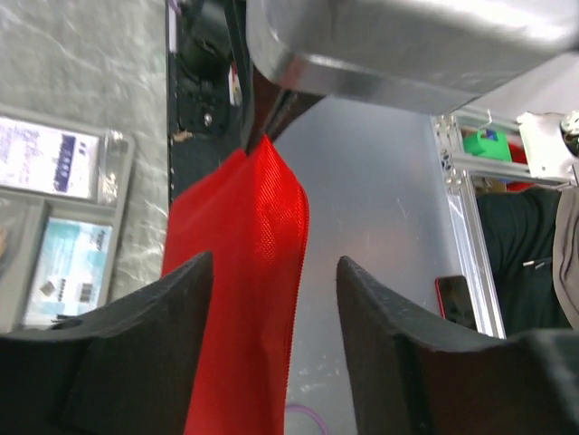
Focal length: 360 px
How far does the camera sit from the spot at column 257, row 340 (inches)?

The depth is 5.8 inches.

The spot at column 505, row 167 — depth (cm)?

It's roughly 75.3 centimeters from the lens.

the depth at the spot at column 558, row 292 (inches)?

I'd estimate 31.0 inches.

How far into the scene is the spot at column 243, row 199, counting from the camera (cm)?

16.7 centimeters from the camera.

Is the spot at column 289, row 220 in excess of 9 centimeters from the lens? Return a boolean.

true

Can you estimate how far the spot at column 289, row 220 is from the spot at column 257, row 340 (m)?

I'd say 0.054 meters.

